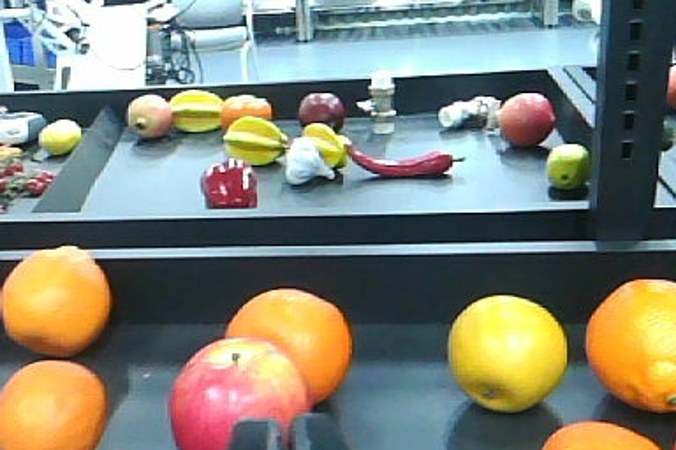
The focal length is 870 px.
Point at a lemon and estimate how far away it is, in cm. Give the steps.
Pixel: (506, 348)
Edges: (464, 309), (548, 392)
Apparent size = sqrt((548 - 464)^2 + (392 - 309)^2) = 118 px
Actual size: about 8.1 cm
Distance = focal length * actual size / apparent size = 870 * 8.1 / 118 = 59.7 cm
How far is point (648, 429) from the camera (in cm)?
58.5
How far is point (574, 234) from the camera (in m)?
0.807
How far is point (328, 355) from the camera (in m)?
0.634
